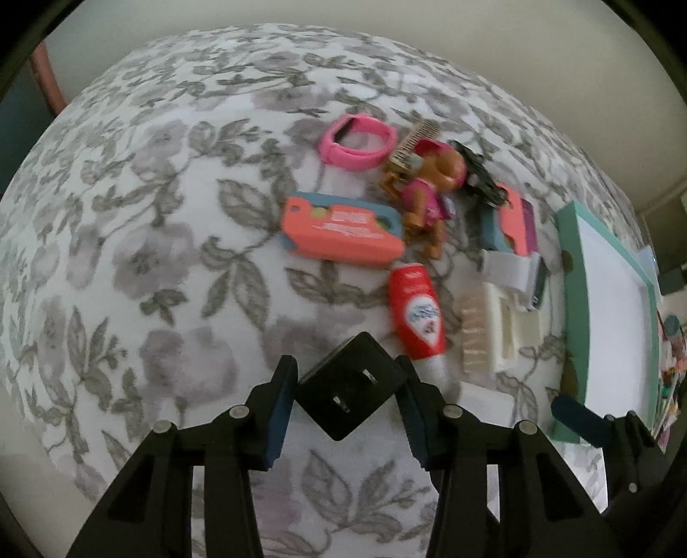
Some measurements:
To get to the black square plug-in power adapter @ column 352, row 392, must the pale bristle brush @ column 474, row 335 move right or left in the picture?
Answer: left
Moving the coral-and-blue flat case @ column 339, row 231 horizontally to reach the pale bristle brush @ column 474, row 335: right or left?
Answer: right
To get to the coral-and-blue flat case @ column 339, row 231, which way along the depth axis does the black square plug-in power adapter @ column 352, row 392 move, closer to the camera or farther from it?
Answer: farther
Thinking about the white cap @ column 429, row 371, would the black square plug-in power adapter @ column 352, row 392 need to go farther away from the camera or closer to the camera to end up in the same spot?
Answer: farther
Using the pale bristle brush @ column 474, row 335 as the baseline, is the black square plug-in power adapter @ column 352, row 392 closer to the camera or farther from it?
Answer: closer
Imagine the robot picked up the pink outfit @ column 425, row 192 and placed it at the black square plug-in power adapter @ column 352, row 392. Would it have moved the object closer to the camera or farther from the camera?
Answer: closer
